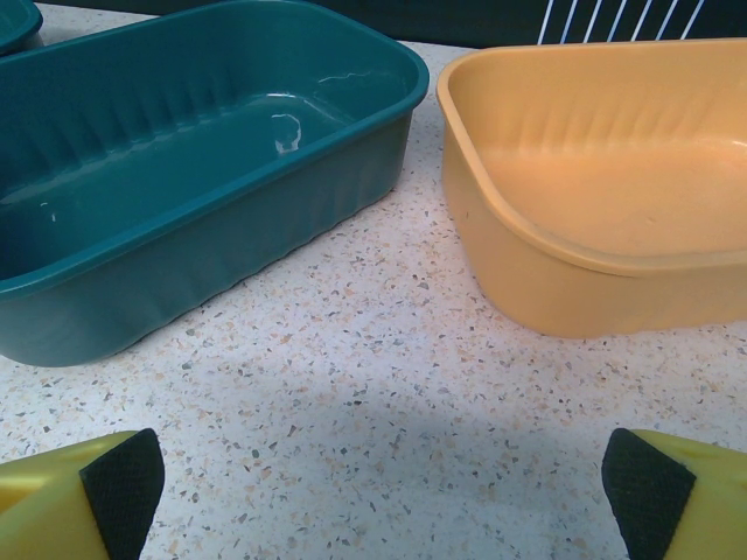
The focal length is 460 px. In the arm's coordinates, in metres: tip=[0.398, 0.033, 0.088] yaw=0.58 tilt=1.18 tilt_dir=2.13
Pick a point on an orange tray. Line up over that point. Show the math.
Orange tray: at (607, 198)
Where the gripper would land: (372, 541)
Offset right in the image ≈ 0.137 m
Offset up in the image ≈ 0.176 m
Image right, in the arm's axes = (cos(yaw), sin(yaw)) = (cos(0.58), sin(0.58)) = (0.836, 0.548)
Image up, in the arm's axes = (-sin(yaw), cos(yaw)) = (-0.548, 0.836)
Move = offset right × image right + offset up × image up = 0.137 × (0.836, 0.548) + 0.176 × (-0.548, 0.836) = (0.018, 0.222) m
Goal = tip + move = (0.398, 0.033) + (0.018, 0.222) = (0.416, 0.255) m
Distance to move = √(0.018² + 0.222²) = 0.223 m
Lined up before moving (within 0.02 m)? 0.223 ≥ 0.02, so no
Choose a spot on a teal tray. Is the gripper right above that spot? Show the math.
Teal tray: at (199, 198)
Where the gripper would land: (372, 541)
Offset right in the image ≈ -0.063 m
Offset up in the image ≈ 0.095 m
Image right, in the arm's axes = (cos(yaw), sin(yaw)) = (cos(0.58), sin(0.58)) = (0.836, 0.548)
Image up, in the arm's axes = (-sin(yaw), cos(yaw)) = (-0.548, 0.836)
Move = offset right × image right + offset up × image up = -0.063 × (0.836, 0.548) + 0.095 × (-0.548, 0.836) = (-0.105, 0.045) m
Goal = tip + move = (0.398, 0.033) + (-0.105, 0.045) = (0.293, 0.078) m
Distance to move = √((-0.105)² + 0.045²) = 0.114 m
Lined up (within 0.02 m)? 0.114 ≥ 0.02, so no
